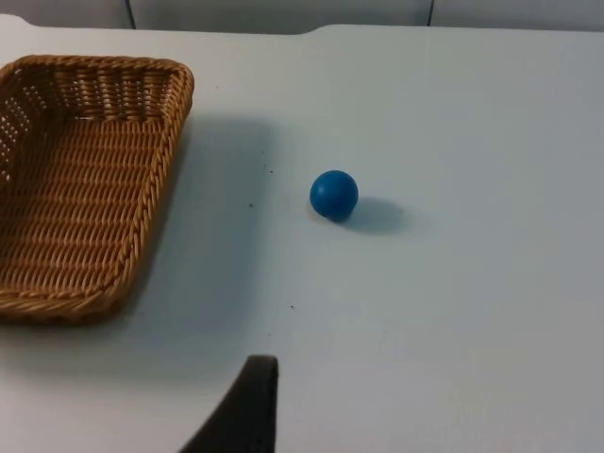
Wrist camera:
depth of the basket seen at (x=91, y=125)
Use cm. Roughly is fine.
It's about 60 cm away.

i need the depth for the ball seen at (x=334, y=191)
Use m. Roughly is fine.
Roughly 0.50 m from the viewpoint.

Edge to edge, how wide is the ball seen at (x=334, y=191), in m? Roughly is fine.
About 0.04 m across.

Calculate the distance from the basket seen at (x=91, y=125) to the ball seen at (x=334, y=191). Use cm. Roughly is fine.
Somewhere around 28 cm.

